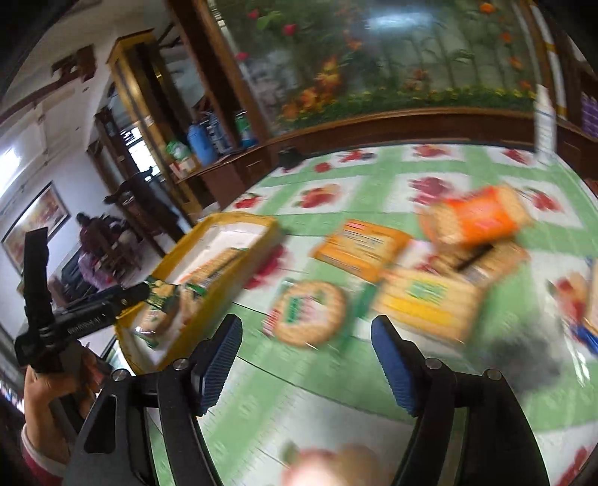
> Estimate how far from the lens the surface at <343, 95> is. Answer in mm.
1024 mm
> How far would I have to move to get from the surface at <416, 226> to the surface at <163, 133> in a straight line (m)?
2.257 m
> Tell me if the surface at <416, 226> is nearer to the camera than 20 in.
yes
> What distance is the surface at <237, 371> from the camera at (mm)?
204 mm
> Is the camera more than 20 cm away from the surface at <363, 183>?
yes
